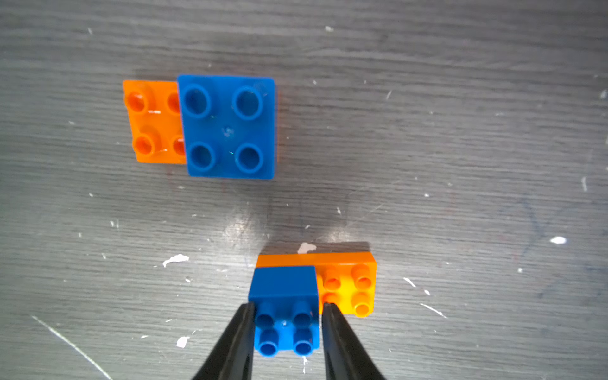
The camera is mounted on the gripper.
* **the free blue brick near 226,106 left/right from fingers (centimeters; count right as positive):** -2.4
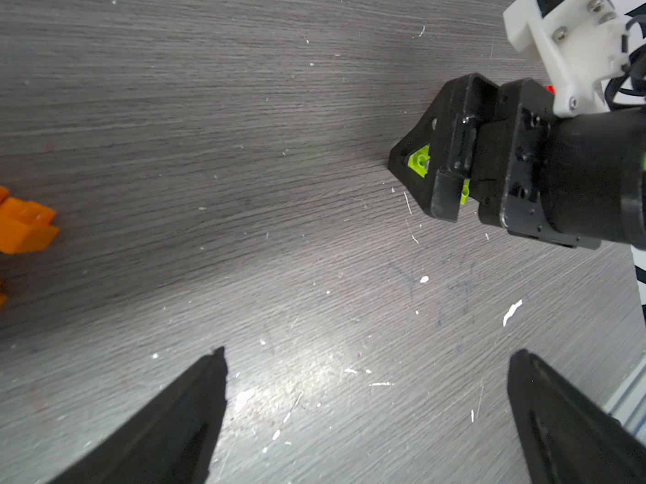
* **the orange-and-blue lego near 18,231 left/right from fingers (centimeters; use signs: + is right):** -11.7
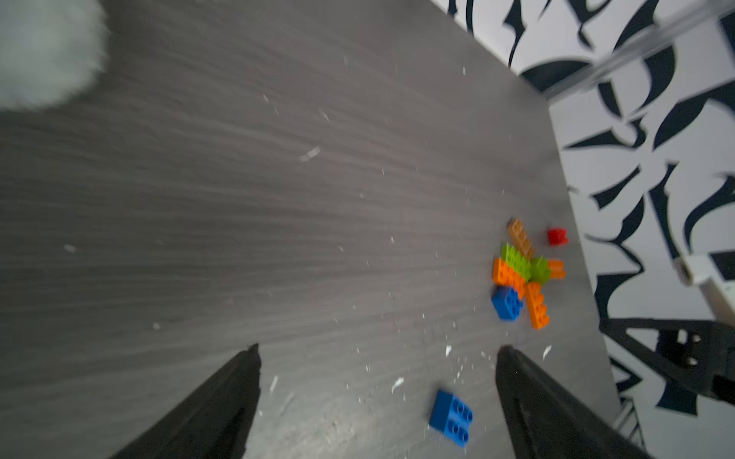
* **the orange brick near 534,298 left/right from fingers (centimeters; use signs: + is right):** 26.4
